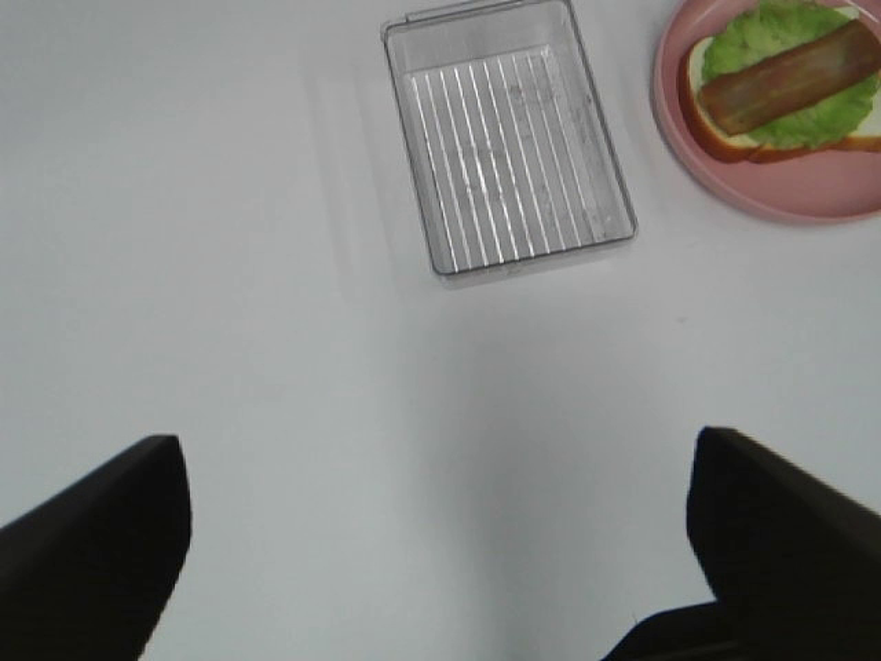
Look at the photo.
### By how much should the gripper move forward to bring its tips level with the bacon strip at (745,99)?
The bacon strip at (745,99) is 37.9 centimeters ahead.

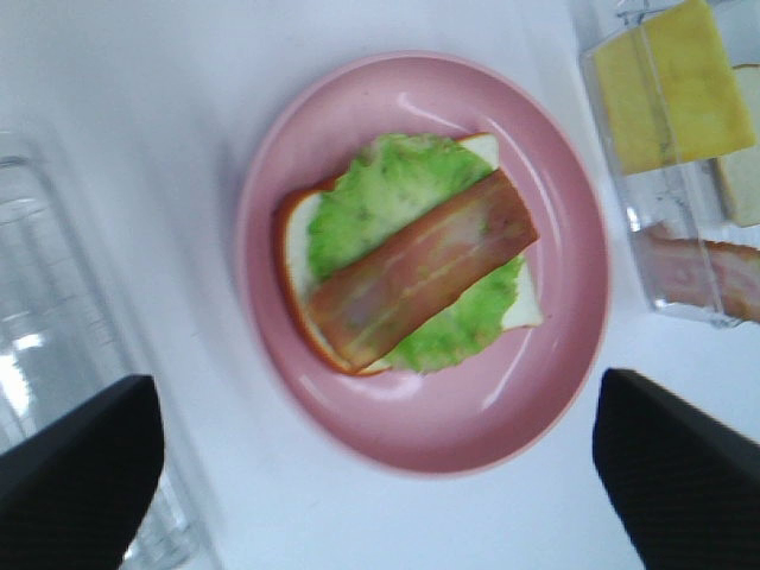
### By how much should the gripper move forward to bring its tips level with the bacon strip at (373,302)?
The bacon strip at (373,302) is 14.2 centimeters ahead.

